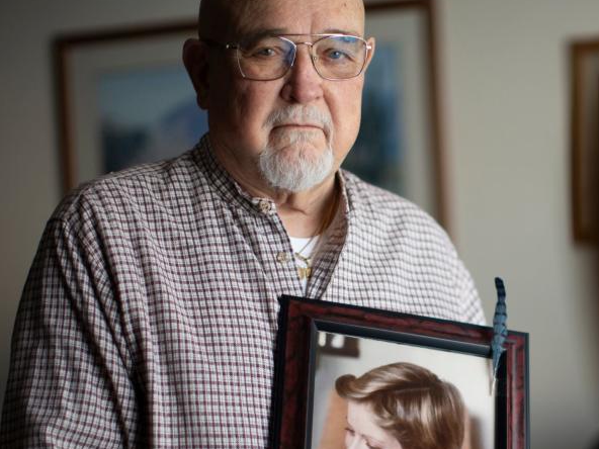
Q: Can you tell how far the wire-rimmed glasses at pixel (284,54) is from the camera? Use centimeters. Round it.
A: about 159cm
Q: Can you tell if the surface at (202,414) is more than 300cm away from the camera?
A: no
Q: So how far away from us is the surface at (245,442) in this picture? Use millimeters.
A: about 1540mm
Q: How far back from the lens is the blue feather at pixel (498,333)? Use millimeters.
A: about 1585mm
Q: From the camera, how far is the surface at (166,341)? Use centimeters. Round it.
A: about 153cm
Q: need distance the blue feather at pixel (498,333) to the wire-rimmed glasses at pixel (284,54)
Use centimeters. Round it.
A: about 32cm
